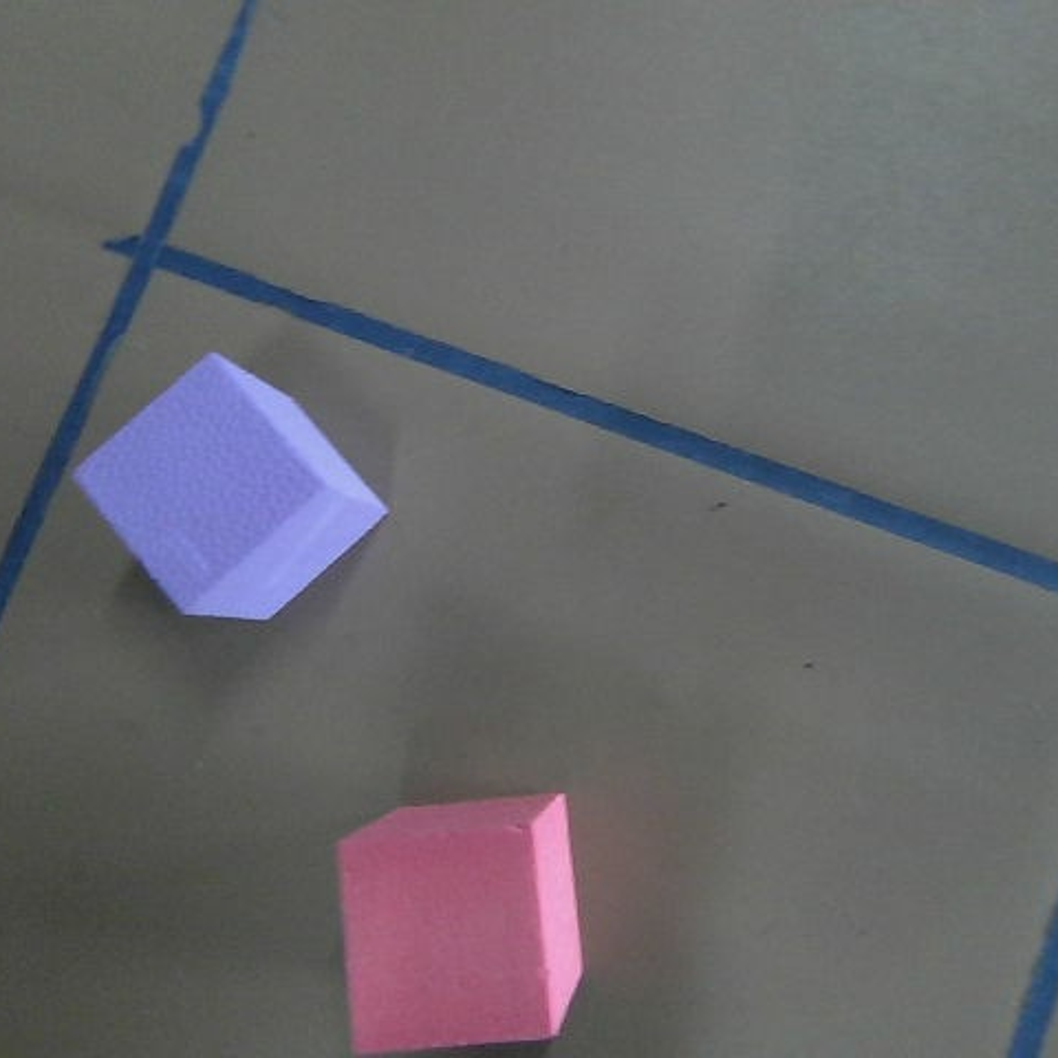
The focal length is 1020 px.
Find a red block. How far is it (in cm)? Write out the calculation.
Position in the image: (455, 891)
Edges: (345, 932), (576, 914)
Apparent size = √((576 - 345)² + (932 - 914)²) = 232 px
True size ≈ 7.5 cm
Depth = focal length · true size / apparent size = 1020 · 7.5 / 232 = 33.0 cm
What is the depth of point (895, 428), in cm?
36.6
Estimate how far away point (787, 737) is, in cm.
35.7
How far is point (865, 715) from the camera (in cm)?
35.6
